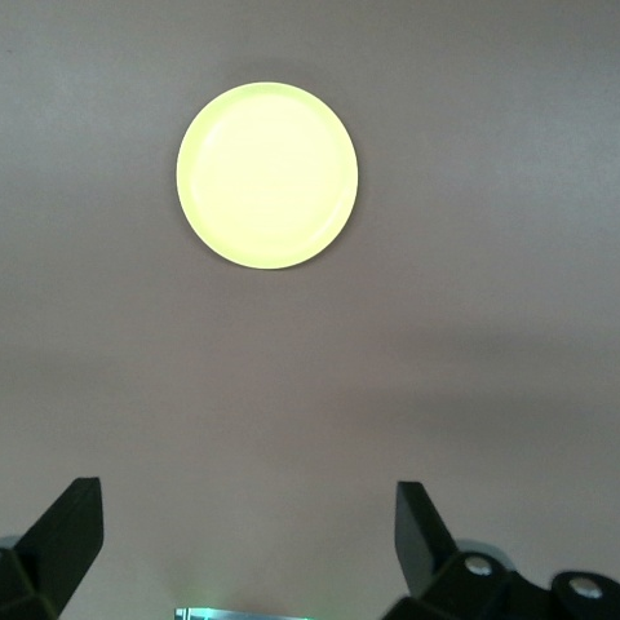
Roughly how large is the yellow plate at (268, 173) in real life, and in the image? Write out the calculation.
Real span ≈ 18.6 cm
Opposite edges: (267, 83), (267, 268)
Apparent span = 268 - 83 = 185 px
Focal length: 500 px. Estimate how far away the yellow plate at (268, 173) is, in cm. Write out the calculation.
Distance from the camera = focal length · real span / apparent span = 500 · 18.6 / 185 = 50.3 cm
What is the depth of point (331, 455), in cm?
59.6
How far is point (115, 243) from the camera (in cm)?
54.8
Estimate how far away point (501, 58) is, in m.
0.50
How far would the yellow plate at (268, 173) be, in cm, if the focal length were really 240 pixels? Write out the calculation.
Distance from the camera = focal length · real span / apparent span = 240 · 18.6 / 185 = 24.1 cm
